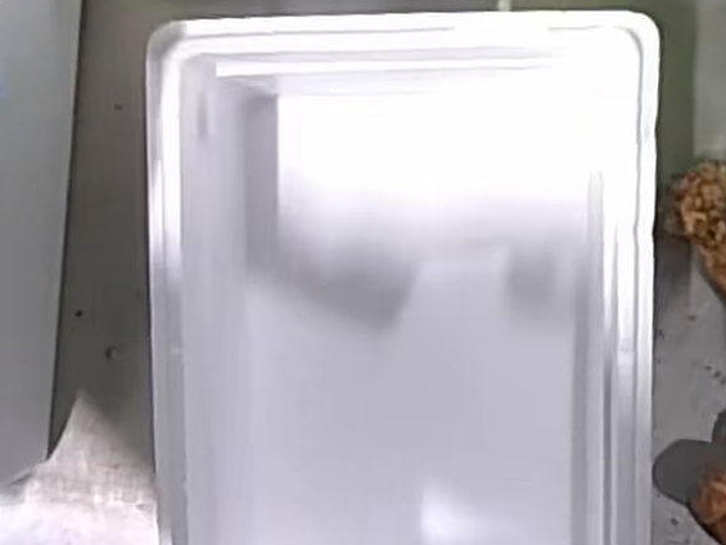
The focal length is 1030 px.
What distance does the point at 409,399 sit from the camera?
57.4cm

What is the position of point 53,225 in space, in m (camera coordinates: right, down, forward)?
(-0.175, -0.025, 0.595)

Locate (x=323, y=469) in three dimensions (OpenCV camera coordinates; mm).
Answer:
(-22, 112, 573)

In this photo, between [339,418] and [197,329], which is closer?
[197,329]

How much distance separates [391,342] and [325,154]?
0.358 feet

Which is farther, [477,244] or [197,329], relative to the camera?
[477,244]

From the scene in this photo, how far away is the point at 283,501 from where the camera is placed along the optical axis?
0.573 meters

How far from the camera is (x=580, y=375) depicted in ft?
1.834

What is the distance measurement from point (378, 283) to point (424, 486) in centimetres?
11.7

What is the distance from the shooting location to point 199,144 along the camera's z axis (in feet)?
1.639

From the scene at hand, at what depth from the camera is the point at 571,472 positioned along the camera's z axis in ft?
1.833

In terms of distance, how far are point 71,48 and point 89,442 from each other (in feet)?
0.741

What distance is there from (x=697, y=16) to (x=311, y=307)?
0.266 metres

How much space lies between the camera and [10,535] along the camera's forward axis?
0.621 m

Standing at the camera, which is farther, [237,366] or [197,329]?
[237,366]

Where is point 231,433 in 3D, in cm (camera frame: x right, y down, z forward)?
(-7.3, 9.2, 57.5)

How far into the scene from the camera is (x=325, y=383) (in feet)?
1.887

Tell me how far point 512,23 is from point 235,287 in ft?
0.683

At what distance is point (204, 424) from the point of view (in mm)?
491

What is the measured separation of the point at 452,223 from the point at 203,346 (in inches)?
6.17

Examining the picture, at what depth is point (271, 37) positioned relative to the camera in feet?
1.579
